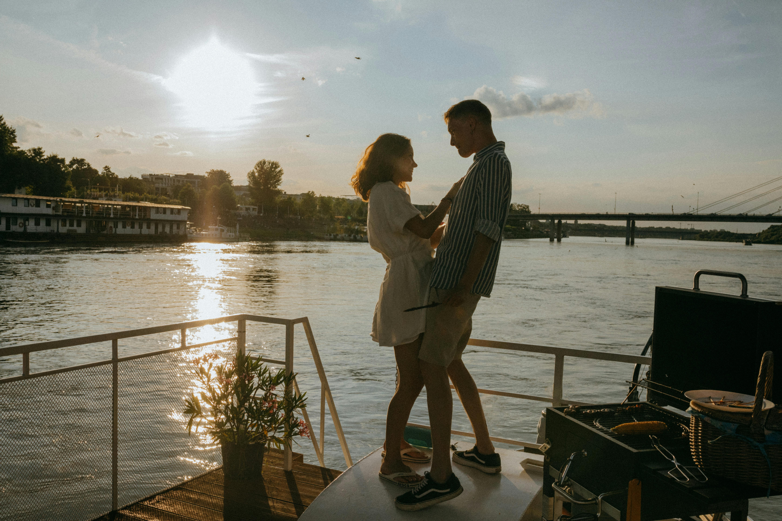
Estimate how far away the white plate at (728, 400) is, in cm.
144.6
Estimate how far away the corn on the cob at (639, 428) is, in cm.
154.0
